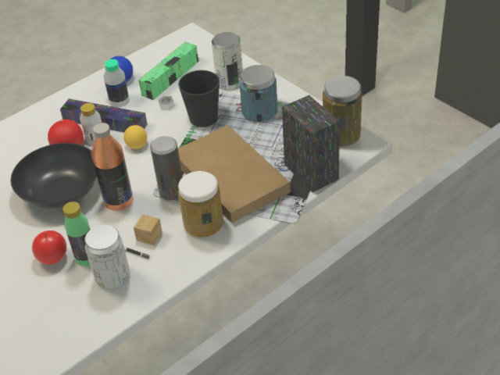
How far is the bottle at (111,169) from where the picture was taken?
1.58 m.

How far is the bowl at (54,175) from where the picture was taken?
1.74 m.

How far is the jar at (258,93) from where the picture was taken?
1.77 m.

